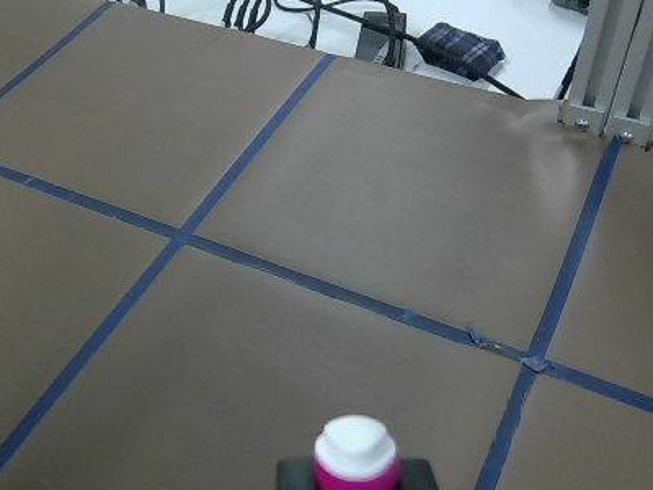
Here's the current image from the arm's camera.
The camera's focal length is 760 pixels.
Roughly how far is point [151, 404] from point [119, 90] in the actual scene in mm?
311
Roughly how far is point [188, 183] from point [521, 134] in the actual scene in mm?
254
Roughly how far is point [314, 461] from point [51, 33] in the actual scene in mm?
662
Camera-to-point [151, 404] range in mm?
438
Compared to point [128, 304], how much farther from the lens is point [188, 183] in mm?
74
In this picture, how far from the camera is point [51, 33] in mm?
706
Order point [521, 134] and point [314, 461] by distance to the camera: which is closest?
point [314, 461]
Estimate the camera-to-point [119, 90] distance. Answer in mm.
641
